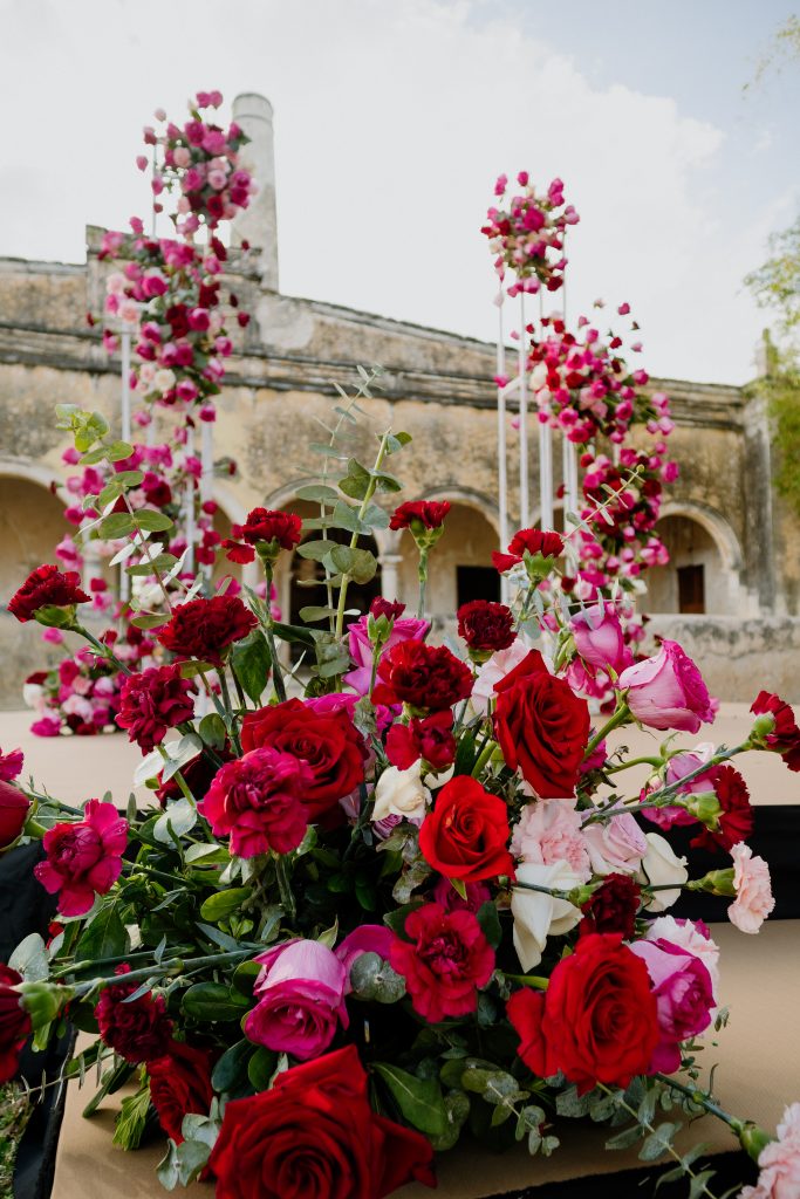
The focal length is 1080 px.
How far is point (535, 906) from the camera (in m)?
0.566
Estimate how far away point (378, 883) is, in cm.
62.2
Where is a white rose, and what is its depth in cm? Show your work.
Location: (541, 909)
Edge pixels: (524, 970), (554, 862)
Apparent span = √((554 − 524)² + (970 − 862)²) = 112 px
Actual span ≈ 5.9 cm
Distance = focal length × actual span ÷ apparent span = 1080 × 5.9 ÷ 112 = 56.9 cm
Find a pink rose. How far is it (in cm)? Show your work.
Location: (676, 998)
Edge pixels: (669, 941), (679, 1067)
Apparent span = √((679 − 669)² + (1067 − 941)²) = 126 px
Actual span ≈ 6.5 cm
Distance = focal length × actual span ÷ apparent span = 1080 × 6.5 ÷ 126 = 55.7 cm
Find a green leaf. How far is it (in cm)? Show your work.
Location: (415, 1098)
Edge pixels: (381, 1061), (445, 1131)
Apparent span = √((445 − 381)² + (1131 − 1061)²) = 95 px
Actual span ≈ 4.9 cm
Distance = focal length × actual span ÷ apparent span = 1080 × 4.9 ÷ 95 = 55.7 cm
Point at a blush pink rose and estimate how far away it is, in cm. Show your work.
Location: (298, 999)
Edge pixels: (287, 1052), (310, 941)
Apparent span = √((310 − 287)² + (1052 − 941)²) = 113 px
Actual span ≈ 5.5 cm
Distance = focal length × actual span ÷ apparent span = 1080 × 5.5 ÷ 113 = 52.6 cm
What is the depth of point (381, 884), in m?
0.626
